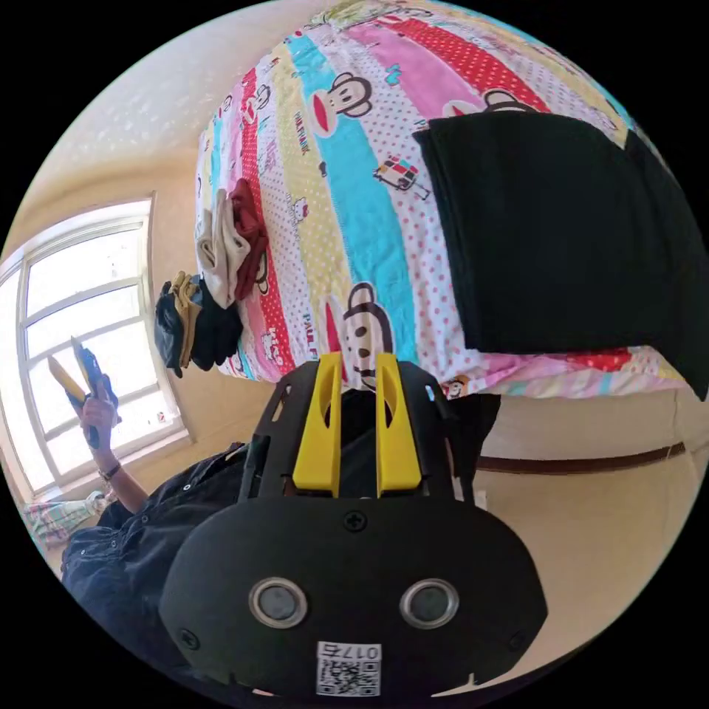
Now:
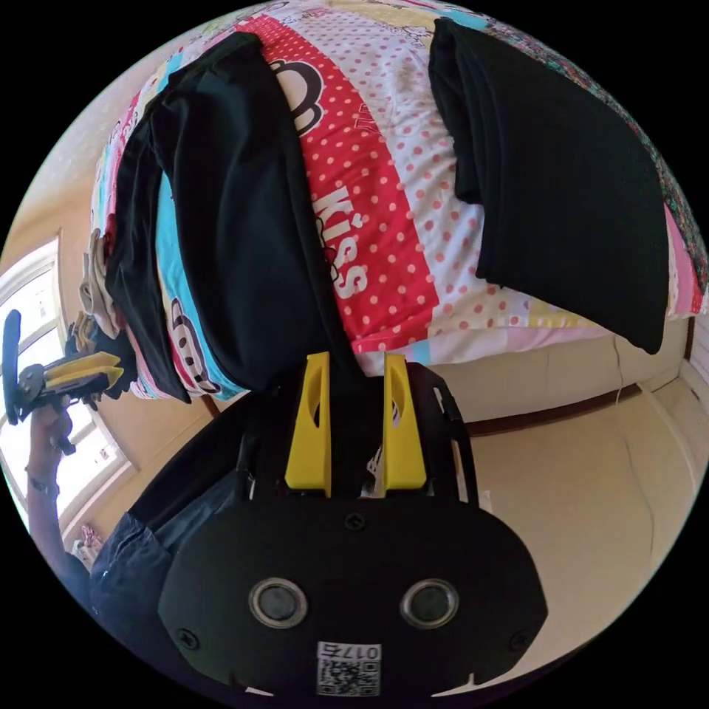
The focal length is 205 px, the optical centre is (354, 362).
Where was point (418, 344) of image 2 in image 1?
[604, 385]
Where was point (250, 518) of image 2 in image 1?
on the gripper
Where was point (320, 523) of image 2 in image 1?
on the gripper
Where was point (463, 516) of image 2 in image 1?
on the gripper
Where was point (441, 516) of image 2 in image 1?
on the gripper
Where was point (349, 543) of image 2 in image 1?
on the gripper
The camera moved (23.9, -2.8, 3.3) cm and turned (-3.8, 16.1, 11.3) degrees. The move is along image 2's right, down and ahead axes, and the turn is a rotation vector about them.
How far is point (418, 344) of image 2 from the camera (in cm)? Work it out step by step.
Match in image 1: (604, 385)
Lens distortion: too large to triangulate
Estimated depth ≈ 22.0 cm
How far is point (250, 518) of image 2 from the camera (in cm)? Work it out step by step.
Match in image 1: it moves with the camera, so can't triangulate
Estimated depth ≈ 4.3 cm
